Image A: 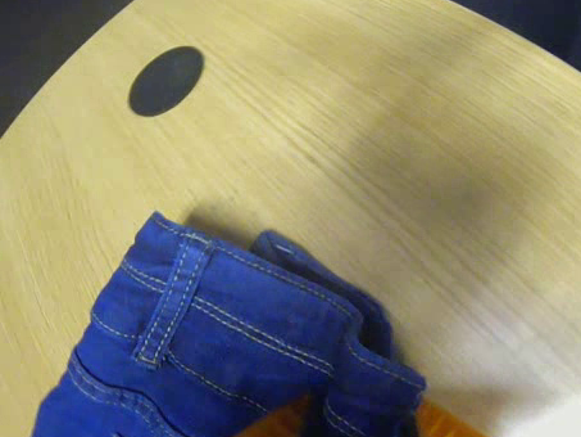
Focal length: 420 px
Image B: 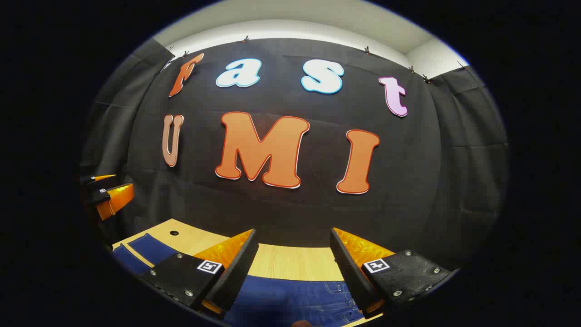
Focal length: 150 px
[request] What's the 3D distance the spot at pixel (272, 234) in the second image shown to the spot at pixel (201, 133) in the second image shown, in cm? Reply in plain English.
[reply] It's about 64.5 centimeters.
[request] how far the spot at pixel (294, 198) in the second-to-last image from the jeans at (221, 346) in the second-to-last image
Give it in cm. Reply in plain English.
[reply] Somewhere around 7.3 centimeters.
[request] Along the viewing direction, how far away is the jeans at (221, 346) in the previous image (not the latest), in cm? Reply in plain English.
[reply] I'd estimate 14.3 centimeters.
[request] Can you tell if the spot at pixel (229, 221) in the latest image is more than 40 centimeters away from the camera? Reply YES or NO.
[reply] YES
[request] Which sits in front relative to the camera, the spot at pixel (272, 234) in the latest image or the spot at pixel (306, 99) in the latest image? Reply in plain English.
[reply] The spot at pixel (306, 99) in the latest image is closest.
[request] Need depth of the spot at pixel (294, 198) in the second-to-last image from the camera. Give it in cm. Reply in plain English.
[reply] Around 17.1 centimeters.
